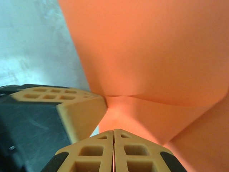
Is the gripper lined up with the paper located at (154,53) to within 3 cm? Nope.
